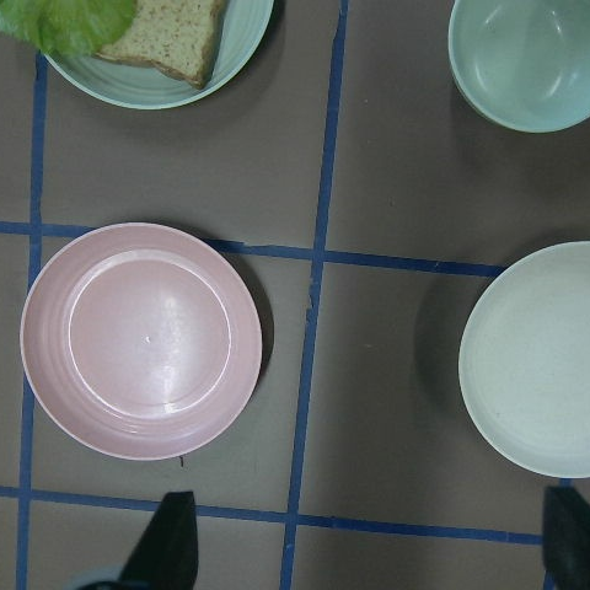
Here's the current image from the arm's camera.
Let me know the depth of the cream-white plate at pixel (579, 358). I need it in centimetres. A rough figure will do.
Approximately 49 cm.
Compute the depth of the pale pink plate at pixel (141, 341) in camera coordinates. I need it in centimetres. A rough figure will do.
Approximately 50 cm.
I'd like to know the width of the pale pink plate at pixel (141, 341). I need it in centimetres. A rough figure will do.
Approximately 20 cm.
